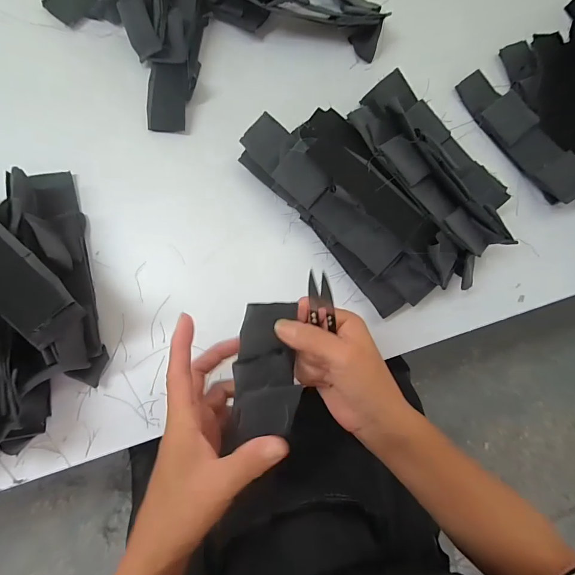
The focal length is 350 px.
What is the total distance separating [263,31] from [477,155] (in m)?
0.30

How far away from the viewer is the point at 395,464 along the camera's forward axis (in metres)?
0.27

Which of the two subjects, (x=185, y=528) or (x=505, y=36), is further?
(x=505, y=36)

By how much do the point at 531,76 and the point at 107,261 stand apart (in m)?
0.57

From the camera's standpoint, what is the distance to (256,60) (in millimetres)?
421

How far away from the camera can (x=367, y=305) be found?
391 millimetres

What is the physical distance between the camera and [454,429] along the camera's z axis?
131.5cm

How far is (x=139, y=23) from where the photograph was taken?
36.7cm

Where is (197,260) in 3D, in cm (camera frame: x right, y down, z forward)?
(-9.9, -2.9, 38.5)

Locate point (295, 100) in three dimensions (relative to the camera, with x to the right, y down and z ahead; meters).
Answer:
(0.010, -0.223, 0.418)

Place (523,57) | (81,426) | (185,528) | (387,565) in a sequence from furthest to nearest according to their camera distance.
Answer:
(523,57) → (81,426) → (387,565) → (185,528)

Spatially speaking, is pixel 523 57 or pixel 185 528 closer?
pixel 185 528

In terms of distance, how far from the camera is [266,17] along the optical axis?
1.361ft

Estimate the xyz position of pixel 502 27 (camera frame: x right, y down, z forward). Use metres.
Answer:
(0.304, -0.368, 0.494)

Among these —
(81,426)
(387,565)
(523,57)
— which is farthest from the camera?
(523,57)

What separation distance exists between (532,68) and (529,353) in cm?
105.7

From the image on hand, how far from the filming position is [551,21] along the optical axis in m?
0.49

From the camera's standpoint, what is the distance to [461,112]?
0.44 meters

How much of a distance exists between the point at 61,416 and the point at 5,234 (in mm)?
183

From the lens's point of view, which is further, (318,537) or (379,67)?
(379,67)

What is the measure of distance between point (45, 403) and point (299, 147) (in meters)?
0.35

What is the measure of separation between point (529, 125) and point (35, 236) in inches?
22.09

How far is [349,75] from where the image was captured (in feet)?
1.43
